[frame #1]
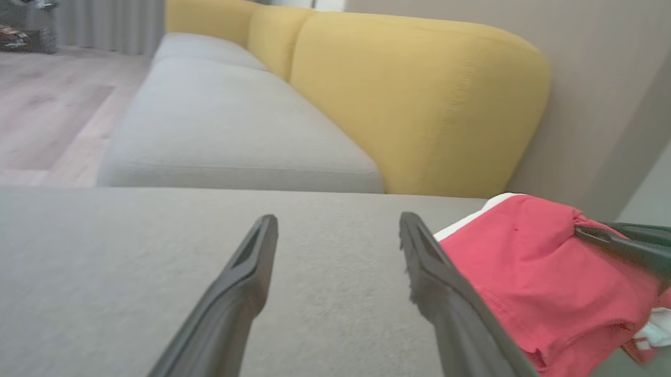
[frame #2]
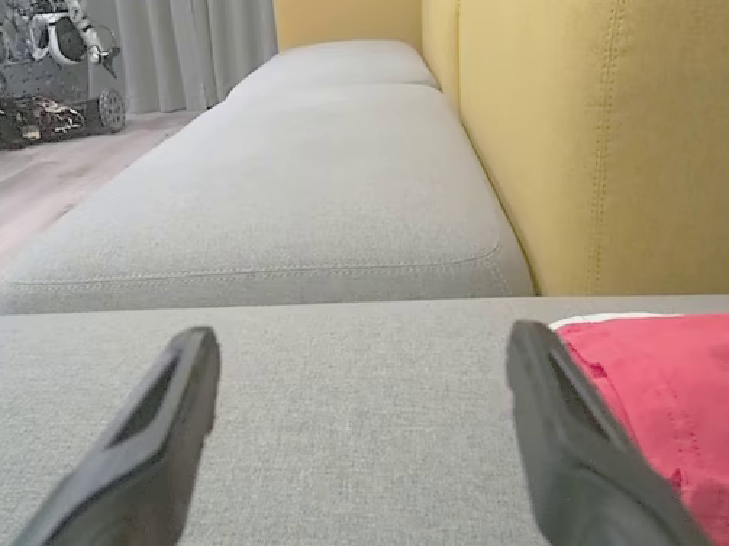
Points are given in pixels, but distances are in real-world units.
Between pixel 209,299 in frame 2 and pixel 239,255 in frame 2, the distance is 0.052 m.
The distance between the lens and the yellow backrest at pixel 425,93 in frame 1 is 0.675 m.
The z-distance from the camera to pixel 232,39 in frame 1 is 2.503 m.
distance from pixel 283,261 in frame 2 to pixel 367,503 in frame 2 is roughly 0.421 m
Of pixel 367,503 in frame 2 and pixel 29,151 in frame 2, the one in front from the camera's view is pixel 367,503 in frame 2.
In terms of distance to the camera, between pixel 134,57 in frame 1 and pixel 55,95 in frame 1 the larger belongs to pixel 134,57 in frame 1.
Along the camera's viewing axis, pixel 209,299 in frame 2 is 0.688 m out.
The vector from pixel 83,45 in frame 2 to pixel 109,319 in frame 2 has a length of 3.215 m.
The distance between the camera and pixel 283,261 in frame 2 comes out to 0.693 m.
